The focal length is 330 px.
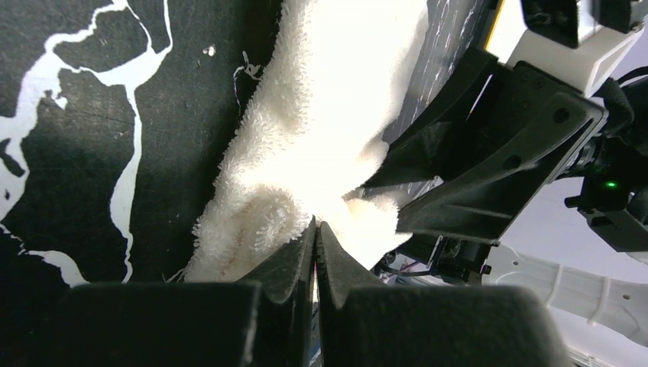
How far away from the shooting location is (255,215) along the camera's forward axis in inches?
4.93

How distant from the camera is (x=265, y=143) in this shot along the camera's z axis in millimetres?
120

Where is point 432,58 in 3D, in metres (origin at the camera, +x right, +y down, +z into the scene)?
(0.119, -0.133, 0.340)

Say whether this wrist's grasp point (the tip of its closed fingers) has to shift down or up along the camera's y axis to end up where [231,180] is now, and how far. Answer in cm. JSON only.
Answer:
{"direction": "up", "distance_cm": 2.1}

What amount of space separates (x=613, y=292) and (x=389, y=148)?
1.308 feet

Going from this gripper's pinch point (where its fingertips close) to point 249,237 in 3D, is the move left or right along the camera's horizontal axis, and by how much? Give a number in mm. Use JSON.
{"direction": "left", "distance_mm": 24}

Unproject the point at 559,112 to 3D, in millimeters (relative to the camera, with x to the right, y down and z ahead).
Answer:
(131, -40, 176)

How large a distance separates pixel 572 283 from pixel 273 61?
49.9 cm

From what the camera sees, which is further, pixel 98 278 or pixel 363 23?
pixel 363 23

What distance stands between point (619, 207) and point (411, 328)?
303 millimetres

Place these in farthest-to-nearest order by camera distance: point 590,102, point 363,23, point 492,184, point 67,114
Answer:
point 492,184, point 590,102, point 363,23, point 67,114

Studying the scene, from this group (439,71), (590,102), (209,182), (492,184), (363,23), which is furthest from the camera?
(439,71)

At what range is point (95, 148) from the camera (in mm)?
75

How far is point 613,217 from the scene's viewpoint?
250 millimetres

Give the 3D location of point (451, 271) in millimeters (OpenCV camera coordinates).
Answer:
(203, 130, 503)

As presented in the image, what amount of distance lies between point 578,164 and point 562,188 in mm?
545

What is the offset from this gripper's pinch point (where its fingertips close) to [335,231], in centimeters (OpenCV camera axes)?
(1.0, 0.2, 0.5)

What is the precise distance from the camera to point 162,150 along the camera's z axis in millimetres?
92

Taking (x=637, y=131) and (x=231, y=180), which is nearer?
(x=231, y=180)

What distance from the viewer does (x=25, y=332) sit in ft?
0.250

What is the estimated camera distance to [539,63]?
0.202 metres

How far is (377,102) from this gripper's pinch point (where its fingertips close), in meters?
0.084

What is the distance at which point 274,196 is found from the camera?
127 millimetres

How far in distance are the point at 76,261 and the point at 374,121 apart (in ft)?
0.508

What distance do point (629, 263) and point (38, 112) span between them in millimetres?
901

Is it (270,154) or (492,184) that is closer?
(270,154)

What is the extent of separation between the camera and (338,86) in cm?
13.9
